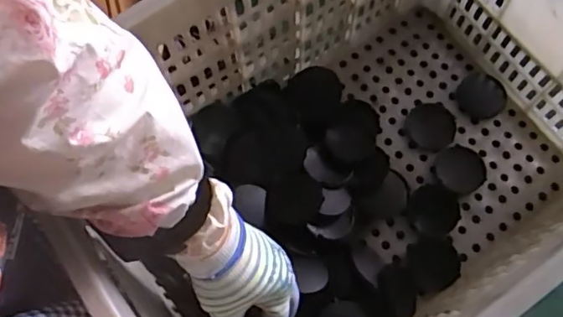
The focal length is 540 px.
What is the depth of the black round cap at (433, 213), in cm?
66.6
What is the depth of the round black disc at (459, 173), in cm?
68.5
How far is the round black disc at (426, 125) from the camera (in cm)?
68.5
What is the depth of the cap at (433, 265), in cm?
64.4
